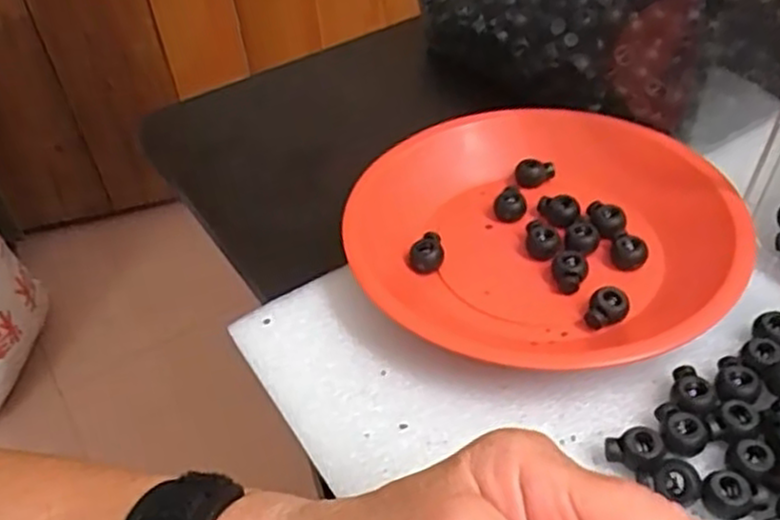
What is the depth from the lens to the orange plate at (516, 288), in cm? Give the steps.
Edge pixels: (342, 238), (755, 238)
True size parallel to the image plane: about 21.9 cm
Size in pixels = 755 - 342 = 413 px
Focal length: about 730 px
Depth = focal length * true size / size in pixels = 730 * 21.9 / 413 = 38.7 cm
